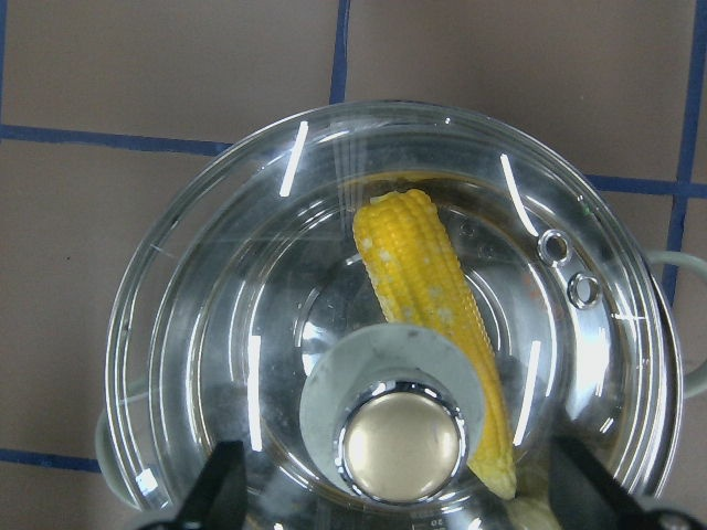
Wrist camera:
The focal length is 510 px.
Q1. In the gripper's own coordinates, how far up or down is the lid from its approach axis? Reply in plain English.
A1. 1.7 centimetres up.

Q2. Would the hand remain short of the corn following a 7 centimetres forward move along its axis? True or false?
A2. True

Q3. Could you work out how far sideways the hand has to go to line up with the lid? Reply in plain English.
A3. That's 8.8 centimetres left.

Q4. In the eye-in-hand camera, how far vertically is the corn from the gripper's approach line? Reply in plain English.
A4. 5.7 centimetres up in the wrist view.

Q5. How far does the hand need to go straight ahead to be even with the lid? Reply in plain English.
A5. Roughly 8.5 centimetres ahead of the tips.

